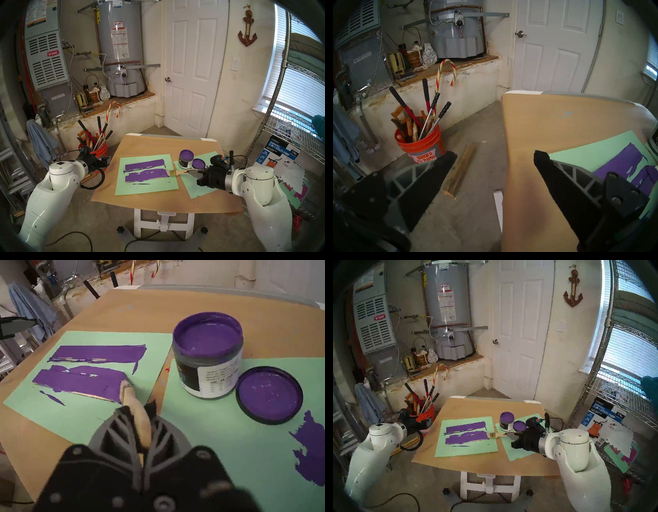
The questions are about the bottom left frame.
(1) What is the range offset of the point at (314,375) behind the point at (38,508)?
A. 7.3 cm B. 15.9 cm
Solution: B.
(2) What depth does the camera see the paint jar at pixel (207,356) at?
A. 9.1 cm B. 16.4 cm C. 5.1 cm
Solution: B.
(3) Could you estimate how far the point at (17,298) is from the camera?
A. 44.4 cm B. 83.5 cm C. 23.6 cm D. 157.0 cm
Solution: B.
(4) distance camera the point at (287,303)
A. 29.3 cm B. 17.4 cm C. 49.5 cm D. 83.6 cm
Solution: A.
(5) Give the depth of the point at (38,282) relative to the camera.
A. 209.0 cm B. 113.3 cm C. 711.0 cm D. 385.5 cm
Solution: B.
